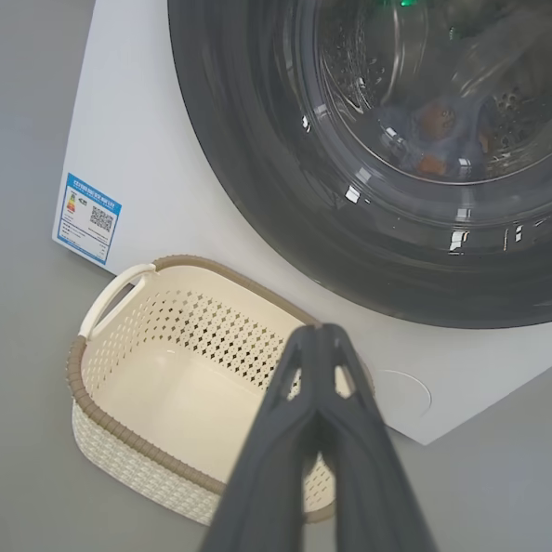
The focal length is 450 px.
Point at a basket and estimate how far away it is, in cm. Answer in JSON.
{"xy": [171, 362], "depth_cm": 54.4}
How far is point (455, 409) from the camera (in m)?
0.575
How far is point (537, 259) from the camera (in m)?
0.391
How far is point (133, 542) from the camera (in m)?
0.402
